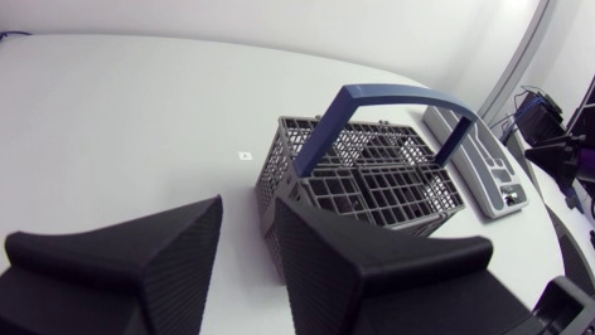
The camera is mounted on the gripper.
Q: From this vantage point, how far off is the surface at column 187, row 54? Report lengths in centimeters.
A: Around 54.0cm
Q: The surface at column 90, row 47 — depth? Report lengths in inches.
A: Around 17.5in
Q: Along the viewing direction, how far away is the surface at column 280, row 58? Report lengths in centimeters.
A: Around 66.8cm
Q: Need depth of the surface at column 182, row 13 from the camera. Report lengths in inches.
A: Around 21.5in
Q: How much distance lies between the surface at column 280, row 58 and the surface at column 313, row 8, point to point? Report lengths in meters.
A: Around 0.164m
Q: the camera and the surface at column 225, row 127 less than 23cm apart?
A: Nope
